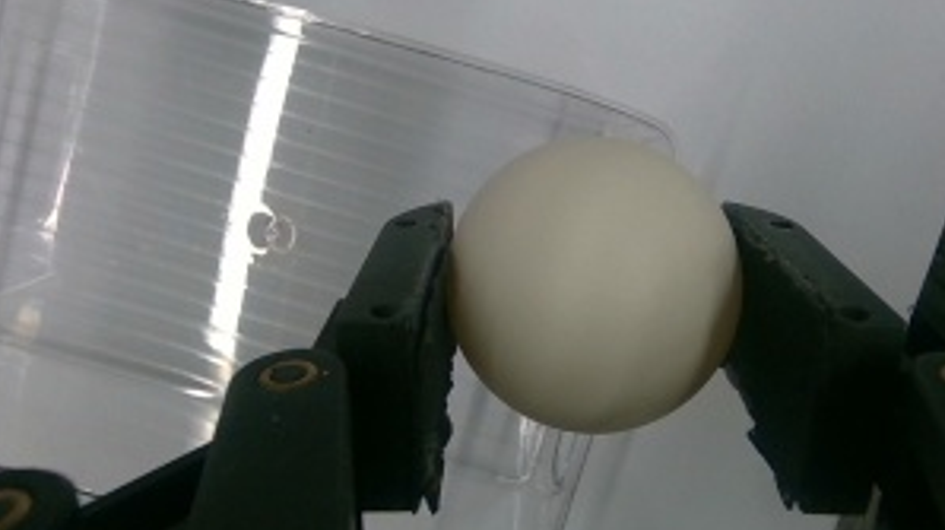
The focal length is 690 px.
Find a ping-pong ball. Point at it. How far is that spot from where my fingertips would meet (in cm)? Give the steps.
Where the fingertips would meet: pixel (585, 261), depth ≈ 11.4 cm
Ping-pong ball: pixel (594, 299), depth ≈ 7.5 cm
Ahead = object depth − fingertip depth = 7.5 − 11.4 = -3.9 cm
Right of the fingertips ≈ -0.2 cm
Down from the fingertips ≈ 0.2 cm
Distance = √(ahead² + right² + down²) = √((-3.9)² + (-0.2)² + 0.2²) = 3.9 cm
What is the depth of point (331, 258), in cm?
28.2
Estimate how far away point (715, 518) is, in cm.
29.9
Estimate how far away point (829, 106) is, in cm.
27.2
